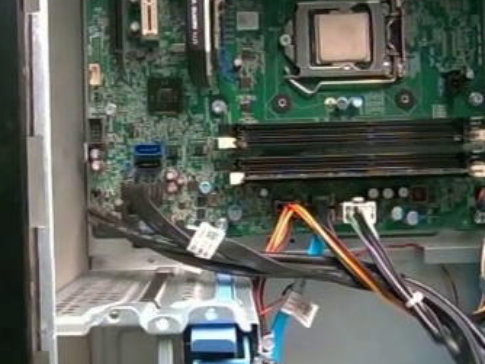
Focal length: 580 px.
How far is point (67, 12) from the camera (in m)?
0.329
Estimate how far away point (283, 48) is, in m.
0.353
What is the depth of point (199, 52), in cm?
28.6
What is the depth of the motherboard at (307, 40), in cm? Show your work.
Physical size ~ 24.3 cm
Endpoints: (88, 43), (483, 38)
Size in the image = sqrt((483 - 88)**2 + (43 - 38)**2) = 395 px
Depth = focal length * physical size / size in the image = 580 * 24.3 / 395 = 35.7 cm
